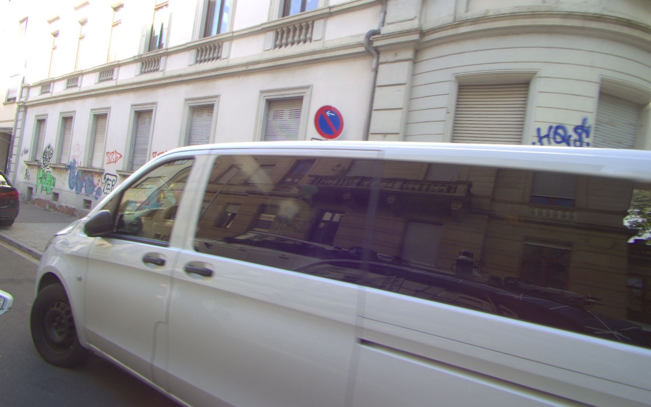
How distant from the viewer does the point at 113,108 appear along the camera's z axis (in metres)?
11.0

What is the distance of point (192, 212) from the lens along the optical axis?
2.02 meters

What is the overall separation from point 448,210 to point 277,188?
0.85 m

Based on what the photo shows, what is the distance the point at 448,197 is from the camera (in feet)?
4.15

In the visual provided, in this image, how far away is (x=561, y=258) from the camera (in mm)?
1086

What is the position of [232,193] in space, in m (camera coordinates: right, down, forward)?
(-0.56, -0.11, 2.00)

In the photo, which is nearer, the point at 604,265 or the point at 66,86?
the point at 604,265

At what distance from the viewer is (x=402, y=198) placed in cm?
137

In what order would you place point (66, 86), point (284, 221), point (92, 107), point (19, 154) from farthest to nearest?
point (19, 154), point (66, 86), point (92, 107), point (284, 221)

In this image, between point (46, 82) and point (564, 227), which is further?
point (46, 82)

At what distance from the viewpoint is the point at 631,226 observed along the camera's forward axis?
102 cm

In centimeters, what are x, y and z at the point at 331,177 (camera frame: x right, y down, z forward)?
(2, -17, 165)

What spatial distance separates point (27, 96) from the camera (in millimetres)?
15705

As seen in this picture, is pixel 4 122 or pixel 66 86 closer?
pixel 66 86

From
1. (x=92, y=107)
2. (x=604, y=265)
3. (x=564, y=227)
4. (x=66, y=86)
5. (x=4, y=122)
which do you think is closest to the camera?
(x=604, y=265)

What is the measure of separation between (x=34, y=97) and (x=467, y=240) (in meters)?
20.5

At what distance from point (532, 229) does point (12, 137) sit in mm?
21974

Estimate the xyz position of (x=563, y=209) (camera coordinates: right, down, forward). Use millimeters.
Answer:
(809, -11, 1145)

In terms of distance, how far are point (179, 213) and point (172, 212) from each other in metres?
0.04

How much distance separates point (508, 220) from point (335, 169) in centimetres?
78

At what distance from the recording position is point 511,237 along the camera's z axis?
1146mm

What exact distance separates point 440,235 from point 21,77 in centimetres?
2215

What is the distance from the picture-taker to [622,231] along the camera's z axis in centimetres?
103
